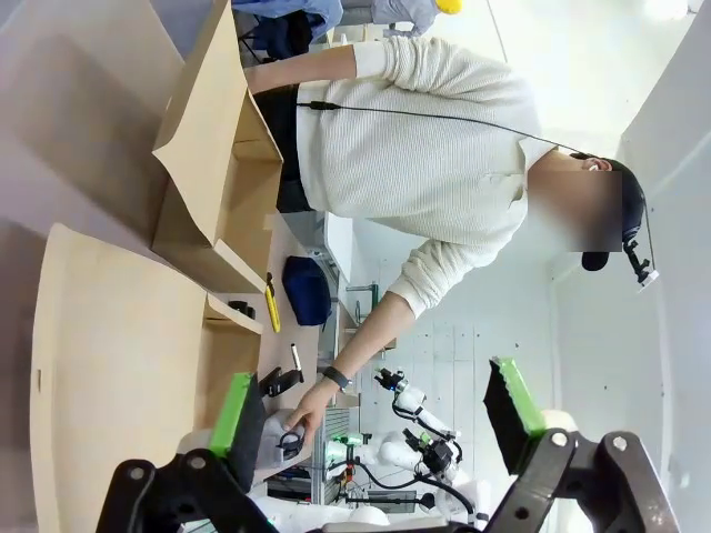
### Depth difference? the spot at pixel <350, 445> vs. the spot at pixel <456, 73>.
around 55.0 inches

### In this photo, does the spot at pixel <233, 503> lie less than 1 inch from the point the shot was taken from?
nope

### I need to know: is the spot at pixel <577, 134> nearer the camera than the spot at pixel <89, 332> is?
nope

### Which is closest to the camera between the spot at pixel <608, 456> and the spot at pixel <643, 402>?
the spot at pixel <608, 456>

